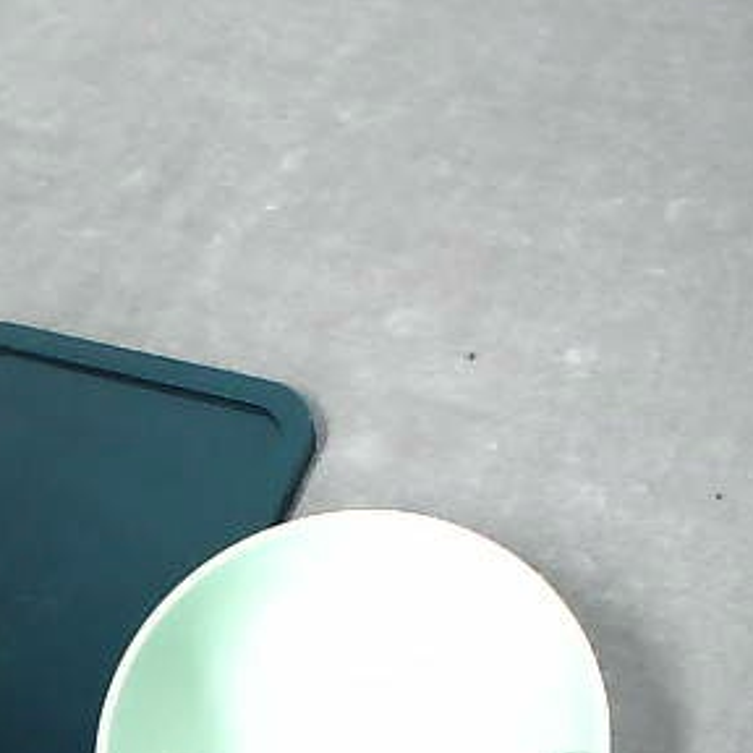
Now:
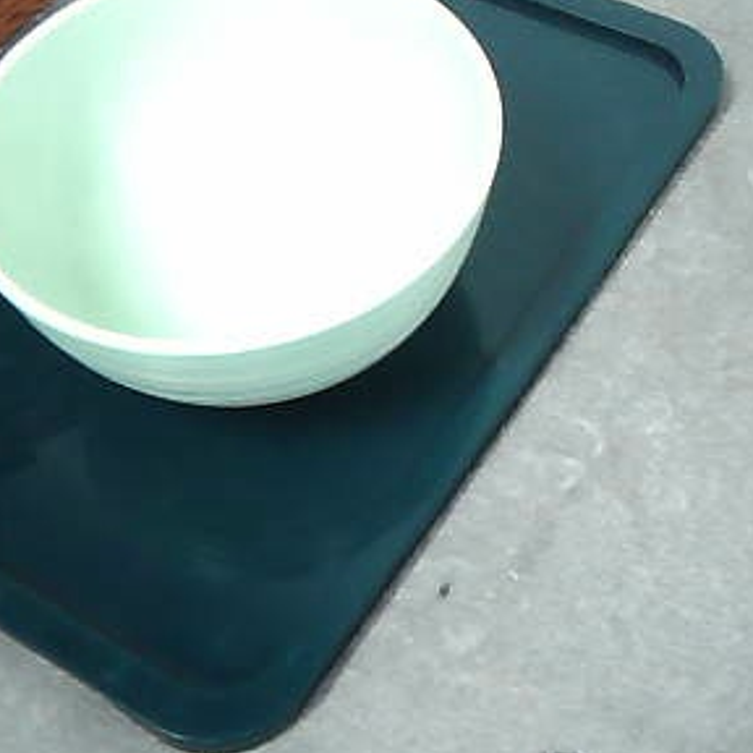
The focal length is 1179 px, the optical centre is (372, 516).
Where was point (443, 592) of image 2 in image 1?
out of view
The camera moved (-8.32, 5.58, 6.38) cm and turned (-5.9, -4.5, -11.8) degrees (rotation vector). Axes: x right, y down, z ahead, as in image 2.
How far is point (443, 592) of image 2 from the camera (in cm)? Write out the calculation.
Match in image 1: out of view, so can't triangulate
Estimated depth: about 29.5 cm
